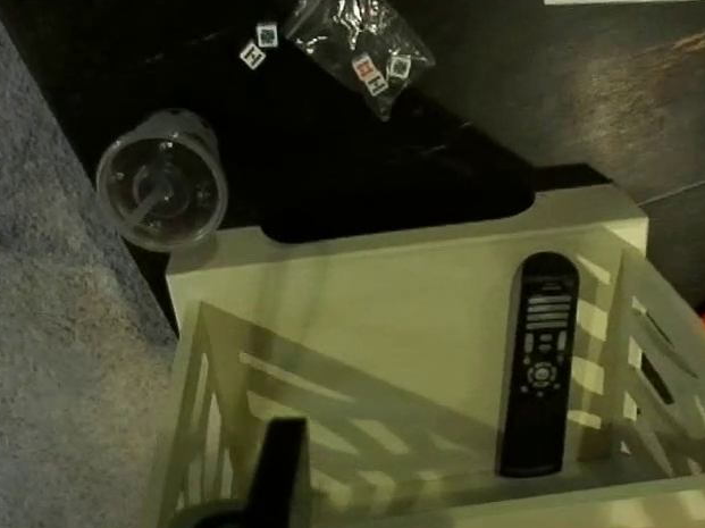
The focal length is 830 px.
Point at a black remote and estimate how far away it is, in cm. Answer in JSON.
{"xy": [547, 283], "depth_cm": 70.7}
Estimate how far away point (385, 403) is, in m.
0.79
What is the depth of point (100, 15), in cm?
68.3
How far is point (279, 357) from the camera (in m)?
0.75
